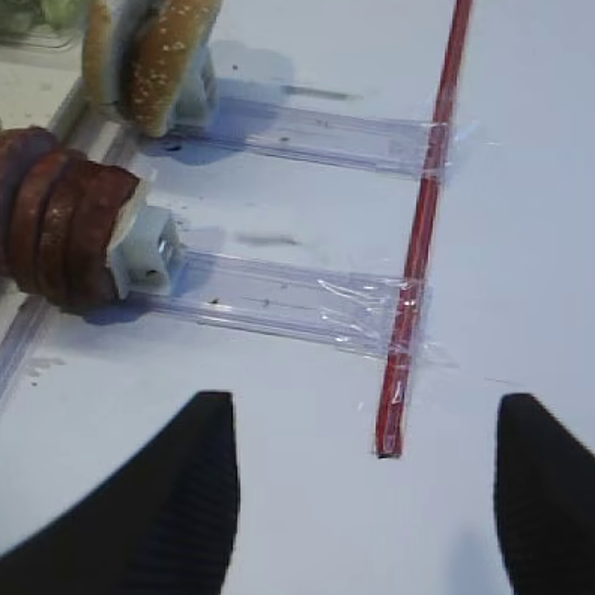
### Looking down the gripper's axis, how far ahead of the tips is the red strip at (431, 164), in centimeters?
28.7

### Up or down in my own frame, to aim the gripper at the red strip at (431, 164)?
down

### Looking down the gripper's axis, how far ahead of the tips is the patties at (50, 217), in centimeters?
17.8

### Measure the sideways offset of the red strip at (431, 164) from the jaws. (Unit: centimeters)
right: 3.7

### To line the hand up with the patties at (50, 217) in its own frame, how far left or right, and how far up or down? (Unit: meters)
left: 0.125, down: 0.023

